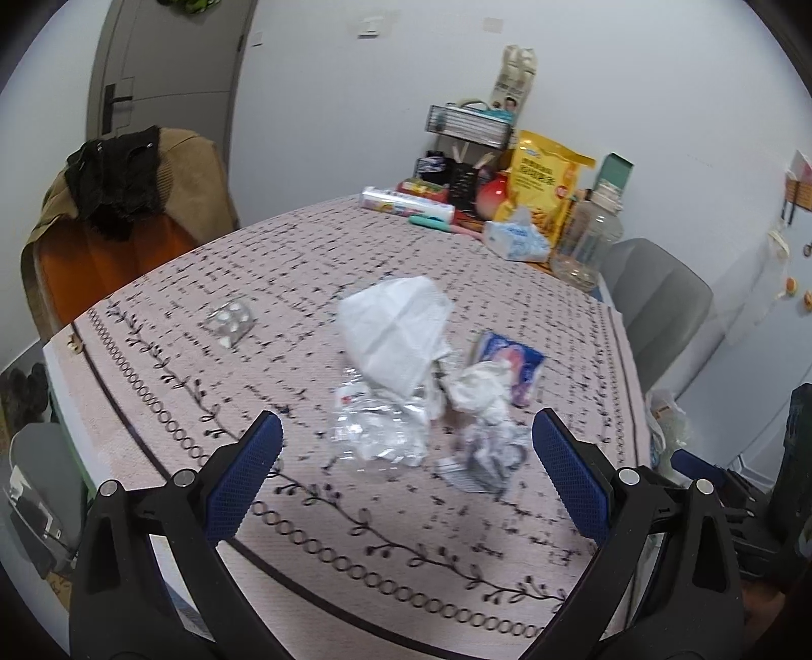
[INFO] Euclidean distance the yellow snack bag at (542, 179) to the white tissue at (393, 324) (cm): 68.5
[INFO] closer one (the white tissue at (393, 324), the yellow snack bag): white tissue
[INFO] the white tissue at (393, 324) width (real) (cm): 8.5
